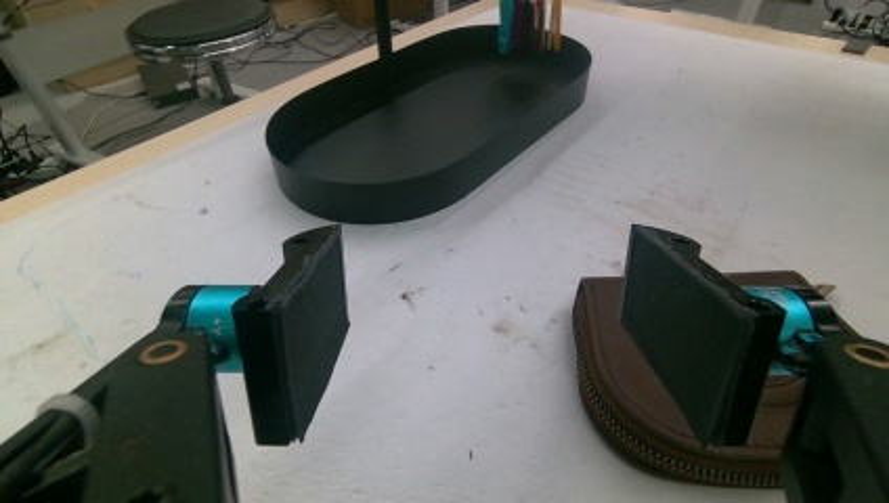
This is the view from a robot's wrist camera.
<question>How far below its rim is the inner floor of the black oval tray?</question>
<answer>About 3 cm.</answer>
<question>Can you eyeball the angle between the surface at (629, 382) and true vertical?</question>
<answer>About 87°.</answer>
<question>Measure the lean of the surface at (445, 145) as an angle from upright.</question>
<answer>About 89°.</answer>
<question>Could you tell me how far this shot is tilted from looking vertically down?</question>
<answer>About 47°.</answer>
